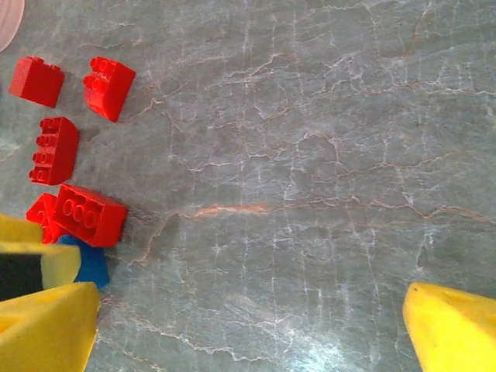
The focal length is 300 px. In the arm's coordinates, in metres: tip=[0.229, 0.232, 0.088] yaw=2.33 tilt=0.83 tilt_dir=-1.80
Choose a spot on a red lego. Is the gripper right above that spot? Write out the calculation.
Red lego: at (109, 80)
Where the gripper would land: (325, 277)
Offset right in the picture ~ -0.162 m
Offset up in the picture ~ 0.148 m
Picture right, in the arm's axes = (cos(yaw), sin(yaw)) = (cos(2.33), sin(2.33)) = (-0.688, 0.725)
Picture up, in the arm's axes = (-sin(yaw), cos(yaw)) = (-0.725, -0.688)
Move = offset right * picture right + offset up * picture up = -0.162 * (-0.688, 0.725) + 0.148 * (-0.725, -0.688) = (0.004, -0.219) m
New position = tip + move = (0.229, 0.232) + (0.004, -0.219) = (0.233, 0.013) m
Distance to move = sqrt(0.004**2 + (-0.219)**2) = 0.219 m
Lined up (within 0.02 m)? 0.219 >= 0.02, so no
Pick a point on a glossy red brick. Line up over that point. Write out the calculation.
Glossy red brick: at (54, 159)
Where the gripper would land: (325, 277)
Offset right in the picture ~ -0.233 m
Offset up in the picture ~ 0.093 m
Picture right, in the arm's axes = (cos(yaw), sin(yaw)) = (cos(2.33), sin(2.33)) = (-0.688, 0.725)
Picture up, in the arm's axes = (-sin(yaw), cos(yaw)) = (-0.725, -0.688)
Move = offset right * picture right + offset up * picture up = -0.233 * (-0.688, 0.725) + 0.093 * (-0.725, -0.688) = (0.093, -0.233) m
New position = tip + move = (0.229, 0.232) + (0.093, -0.233) = (0.322, -0.001) m
Distance to move = sqrt(0.093**2 + (-0.233)**2) = 0.251 m
Already lined up (within 0.02 m)? 0.251 >= 0.02, so no
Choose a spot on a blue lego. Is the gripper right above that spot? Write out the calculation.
Blue lego: at (94, 271)
Where the gripper would land: (325, 277)
Offset right in the picture ~ -0.173 m
Offset up in the picture ~ -0.002 m
Picture right, in the arm's axes = (cos(yaw), sin(yaw)) = (cos(2.33), sin(2.33)) = (-0.688, 0.725)
Picture up, in the arm's axes = (-sin(yaw), cos(yaw)) = (-0.725, -0.688)
Move = offset right * picture right + offset up * picture up = -0.173 * (-0.688, 0.725) + (-0.002) * (-0.725, -0.688) = (0.120, -0.124) m
New position = tip + move = (0.229, 0.232) + (0.120, -0.124) = (0.349, 0.108) m
Distance to move = sqrt(0.120**2 + (-0.124)**2) = 0.173 m
Lined up (within 0.02 m)? 0.173 >= 0.02, so no
